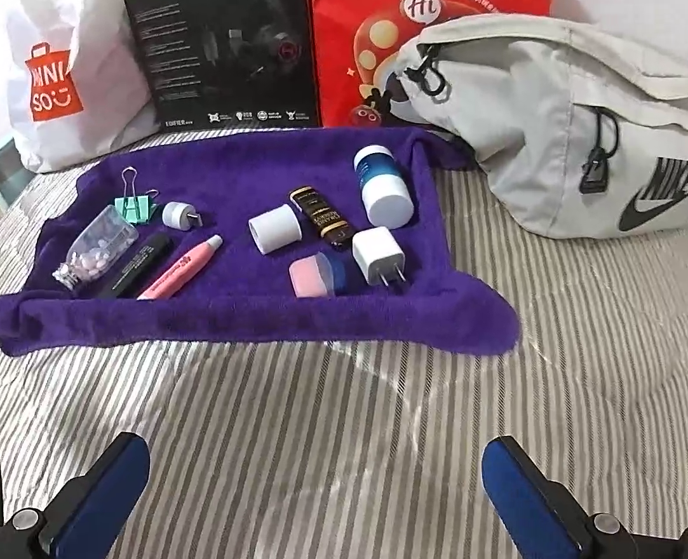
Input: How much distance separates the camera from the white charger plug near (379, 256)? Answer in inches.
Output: 9.9
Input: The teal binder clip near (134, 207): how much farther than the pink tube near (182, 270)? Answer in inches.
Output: 2.0
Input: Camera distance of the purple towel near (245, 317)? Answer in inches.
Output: 9.0
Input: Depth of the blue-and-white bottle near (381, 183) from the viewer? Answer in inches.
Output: 11.4
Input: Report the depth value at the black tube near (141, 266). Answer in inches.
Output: 10.9
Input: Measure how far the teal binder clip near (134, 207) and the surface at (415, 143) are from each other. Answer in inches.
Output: 10.3
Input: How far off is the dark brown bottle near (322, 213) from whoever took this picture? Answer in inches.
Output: 12.0
